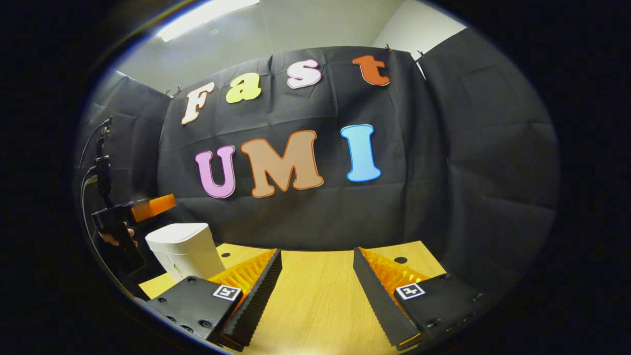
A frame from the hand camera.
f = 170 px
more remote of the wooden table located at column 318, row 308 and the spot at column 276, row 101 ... the spot at column 276, row 101
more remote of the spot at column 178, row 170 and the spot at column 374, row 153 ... the spot at column 178, row 170
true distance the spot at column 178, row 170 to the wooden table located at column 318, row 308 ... 116.2 centimeters
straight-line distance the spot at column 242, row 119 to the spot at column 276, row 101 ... 20.9 centimeters
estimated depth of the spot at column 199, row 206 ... 83.3 centimeters
